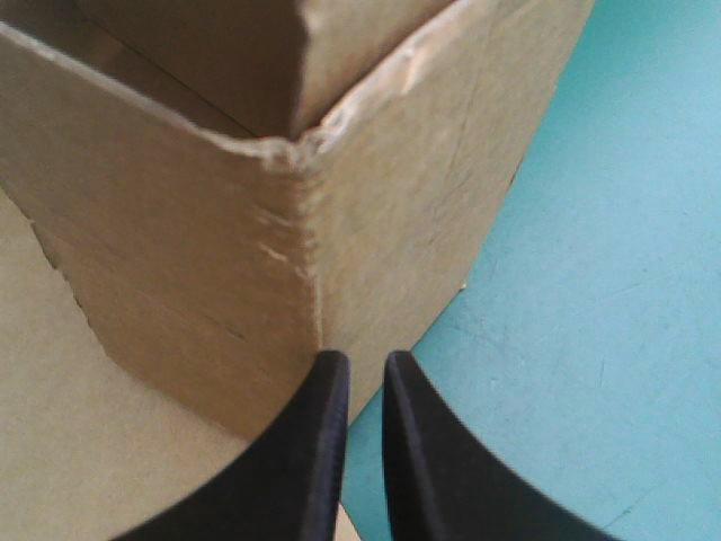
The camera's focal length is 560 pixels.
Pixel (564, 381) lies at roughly 239 mm from the camera.
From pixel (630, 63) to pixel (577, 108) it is 46 mm.
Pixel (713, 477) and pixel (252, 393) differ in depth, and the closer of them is pixel (252, 393).
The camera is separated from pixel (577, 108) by 301 mm.
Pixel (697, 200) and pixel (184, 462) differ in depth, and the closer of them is pixel (184, 462).
